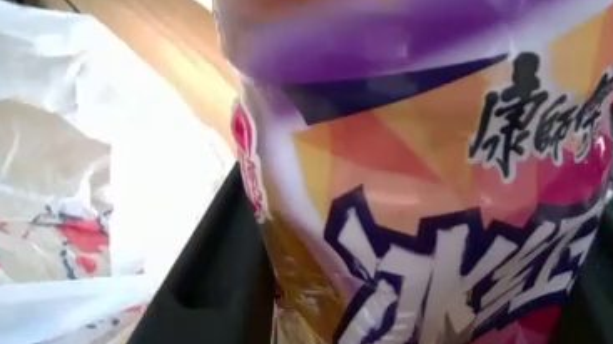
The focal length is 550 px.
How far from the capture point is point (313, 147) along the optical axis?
0.215 feet

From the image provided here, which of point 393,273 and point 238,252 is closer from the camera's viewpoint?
point 393,273

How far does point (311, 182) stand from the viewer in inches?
2.68

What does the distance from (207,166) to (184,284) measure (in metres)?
0.365

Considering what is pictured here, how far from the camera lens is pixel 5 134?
45.5cm

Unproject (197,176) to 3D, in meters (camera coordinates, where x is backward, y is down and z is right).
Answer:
(-0.439, 0.003, -0.084)

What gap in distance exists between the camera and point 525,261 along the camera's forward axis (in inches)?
2.83

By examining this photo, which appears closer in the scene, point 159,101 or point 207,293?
point 207,293

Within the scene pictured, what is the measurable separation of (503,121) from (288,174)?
27 mm

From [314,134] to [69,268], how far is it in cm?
35.6

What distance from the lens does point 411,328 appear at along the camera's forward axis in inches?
3.00

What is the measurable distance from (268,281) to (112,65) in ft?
1.307

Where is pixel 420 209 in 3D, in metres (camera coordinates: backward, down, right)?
(-0.066, 0.005, 0.014)

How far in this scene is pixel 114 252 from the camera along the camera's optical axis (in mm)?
402

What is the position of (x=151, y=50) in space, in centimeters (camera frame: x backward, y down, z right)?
(-68.7, -14.8, -18.8)

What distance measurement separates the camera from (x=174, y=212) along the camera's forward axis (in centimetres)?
41.1

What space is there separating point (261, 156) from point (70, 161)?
432 mm

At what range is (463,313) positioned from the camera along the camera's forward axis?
75mm

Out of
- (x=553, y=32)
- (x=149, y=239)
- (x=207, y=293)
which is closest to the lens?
(x=553, y=32)

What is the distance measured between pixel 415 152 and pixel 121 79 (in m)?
0.430

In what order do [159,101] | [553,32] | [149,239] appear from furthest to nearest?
[159,101] > [149,239] > [553,32]

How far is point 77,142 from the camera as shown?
0.473 meters

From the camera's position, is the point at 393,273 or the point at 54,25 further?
the point at 54,25
